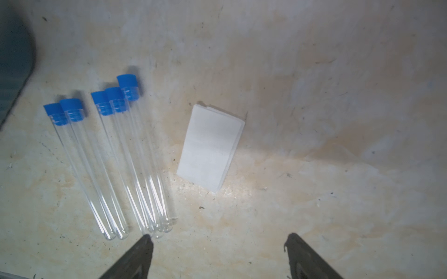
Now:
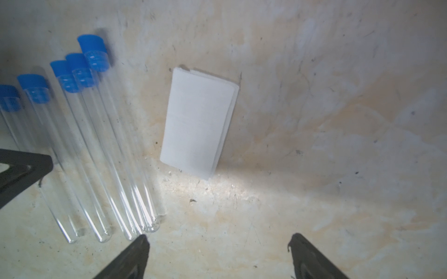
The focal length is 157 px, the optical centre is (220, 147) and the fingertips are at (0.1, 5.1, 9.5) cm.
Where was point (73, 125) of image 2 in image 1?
[102, 140]
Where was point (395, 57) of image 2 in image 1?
[362, 111]
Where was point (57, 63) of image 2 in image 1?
[97, 94]
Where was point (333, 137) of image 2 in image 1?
[315, 166]
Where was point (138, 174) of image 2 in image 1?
[156, 184]
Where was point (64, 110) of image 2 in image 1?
[95, 127]
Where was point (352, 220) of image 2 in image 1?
[327, 228]
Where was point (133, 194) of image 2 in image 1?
[151, 200]
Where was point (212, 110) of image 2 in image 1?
[222, 138]
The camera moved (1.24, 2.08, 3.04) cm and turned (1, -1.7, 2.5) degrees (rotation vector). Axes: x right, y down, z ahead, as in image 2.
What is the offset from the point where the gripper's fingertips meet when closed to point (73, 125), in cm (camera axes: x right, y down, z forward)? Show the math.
Same point in image 1: (102, 140)
Lens distortion: small
Corrected for the turn = (102, 140) rotated by (-1, 1.7, -2.5) degrees = (109, 148)
Shift in x = 109 - 73 = 36 px
Pixels from centre = 109 - 220 = -111 px
Depth = (focal length * move right - pixels from centre * move ahead) / shift = (157 * 1.24 - (-111) * 3.04) / 36 = (194.68 - (-337.44)) / 36 = 532.12 / 36 = 14.8 cm
Right of the camera = (x - centre x) * depth / focal length = (73 - 220) * 14.8 / 157 = -13.9 cm
Down from the camera = (y - centre y) * depth / focal length = (125 - 147) * 14.8 / 157 = -2.1 cm
From the fingertips = (right, down, depth) - fingertips = (-13.9, -2.1, 14.8) - (0.1, 5.1, 9.5) = (-14.0, -7.2, 5.3) cm
Between the fingers? no
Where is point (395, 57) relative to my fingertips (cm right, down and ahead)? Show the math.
Same point in image 1: (362, 111)
Lens distortion: small
Corrected for the turn = (362, 111) rotated by (-1, 1.7, -2.5) degrees = (368, 107)
Shift in y = 107 - 57 = 50 px
Pixels from centre = 107 - 147 = -40 px
Depth = (focal length * move down - pixels from centre * move ahead) / shift = (157 * 2.08 - (-40) * 3.04) / 50 = (326.56 - (-121.6)) / 50 = 448.16 / 50 = 9.0 cm
Right of the camera ≈ 10.0 cm
Down from the camera ≈ -4.9 cm
From the fingertips = (right, down, depth) - fingertips = (10.0, -4.9, 9.0) - (0.1, 5.1, 9.5) = (9.9, -10.0, -0.5) cm
Between the fingers? no
